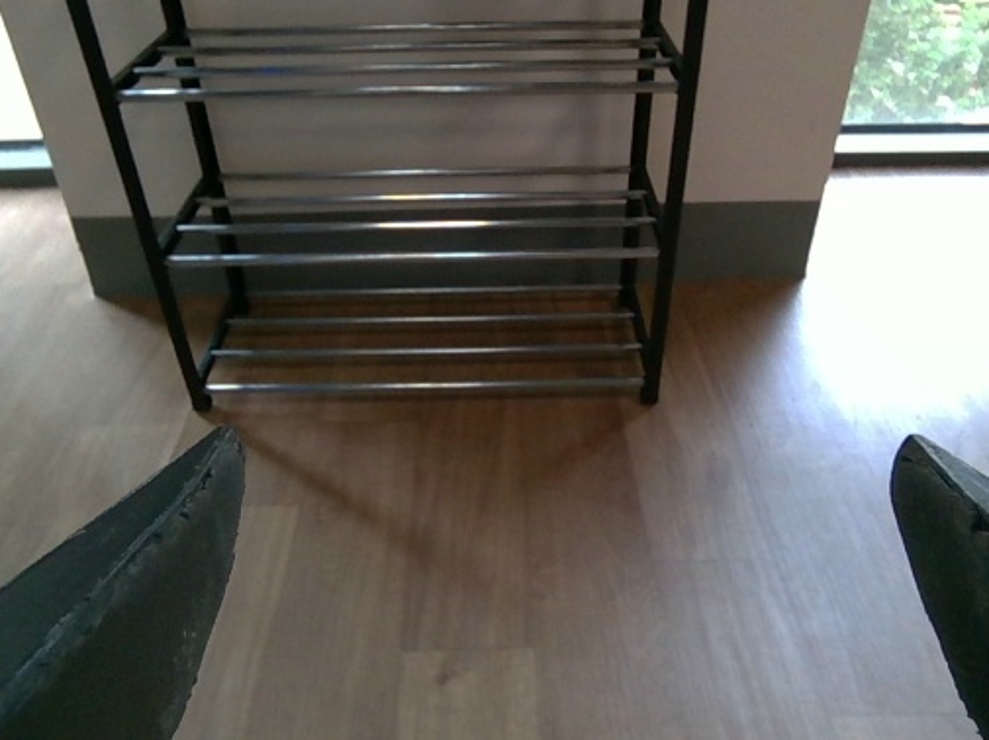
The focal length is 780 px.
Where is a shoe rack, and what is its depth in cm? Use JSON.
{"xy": [455, 314], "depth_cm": 98.9}
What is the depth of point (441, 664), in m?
0.620
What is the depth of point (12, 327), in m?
1.007
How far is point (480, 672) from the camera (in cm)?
61.3
